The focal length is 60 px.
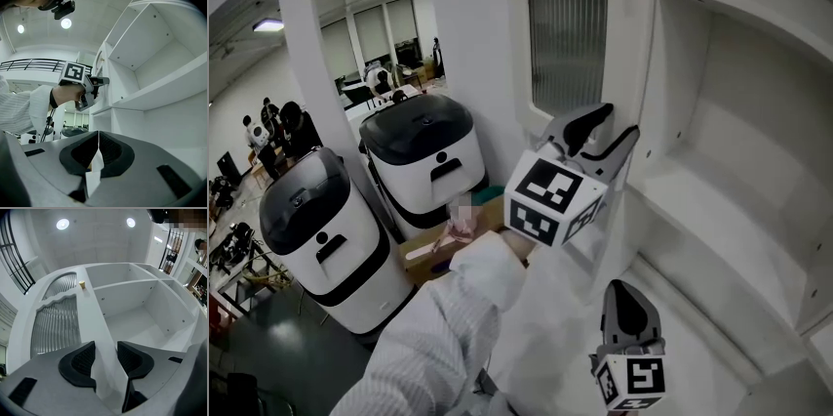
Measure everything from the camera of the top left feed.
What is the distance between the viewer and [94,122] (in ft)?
1.48

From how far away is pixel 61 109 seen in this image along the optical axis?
147.1cm

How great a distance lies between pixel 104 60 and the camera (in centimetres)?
34.0

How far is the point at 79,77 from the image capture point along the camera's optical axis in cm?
15.8

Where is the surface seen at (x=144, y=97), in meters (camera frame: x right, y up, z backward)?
(0.106, 0.016, -0.143)

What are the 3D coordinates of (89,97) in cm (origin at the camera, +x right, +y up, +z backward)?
(-4.9, 2.0, -20.3)

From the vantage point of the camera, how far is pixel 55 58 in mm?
2111

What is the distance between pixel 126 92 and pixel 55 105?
12.40 inches

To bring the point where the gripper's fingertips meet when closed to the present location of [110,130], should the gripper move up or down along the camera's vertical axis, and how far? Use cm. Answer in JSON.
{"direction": "down", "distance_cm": 17.4}

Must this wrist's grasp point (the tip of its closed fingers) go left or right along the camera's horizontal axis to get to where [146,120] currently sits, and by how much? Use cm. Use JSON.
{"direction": "right", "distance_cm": 26.3}

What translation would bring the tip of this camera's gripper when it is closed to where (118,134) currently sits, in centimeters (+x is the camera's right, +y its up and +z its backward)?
(7.2, -6.6, -11.2)

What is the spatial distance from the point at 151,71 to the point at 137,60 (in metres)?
0.12

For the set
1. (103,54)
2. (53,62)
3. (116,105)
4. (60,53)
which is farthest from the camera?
(60,53)

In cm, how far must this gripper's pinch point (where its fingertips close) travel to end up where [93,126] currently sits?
36.3

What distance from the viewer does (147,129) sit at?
298mm

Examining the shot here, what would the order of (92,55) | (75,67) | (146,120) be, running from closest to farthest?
1. (75,67)
2. (146,120)
3. (92,55)

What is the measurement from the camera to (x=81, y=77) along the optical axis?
0.531 feet

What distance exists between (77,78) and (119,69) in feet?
0.95

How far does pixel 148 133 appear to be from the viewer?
0.941 feet

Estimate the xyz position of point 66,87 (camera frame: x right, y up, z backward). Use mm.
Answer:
(-119, 53, -174)

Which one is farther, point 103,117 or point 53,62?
point 53,62

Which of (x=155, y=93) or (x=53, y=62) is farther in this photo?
(x=53, y=62)

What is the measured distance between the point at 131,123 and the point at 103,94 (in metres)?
0.19

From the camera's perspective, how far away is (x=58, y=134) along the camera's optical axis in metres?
1.14

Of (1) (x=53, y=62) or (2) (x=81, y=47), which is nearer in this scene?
(1) (x=53, y=62)

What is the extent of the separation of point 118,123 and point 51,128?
1143 millimetres

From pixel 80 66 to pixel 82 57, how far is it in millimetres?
4158
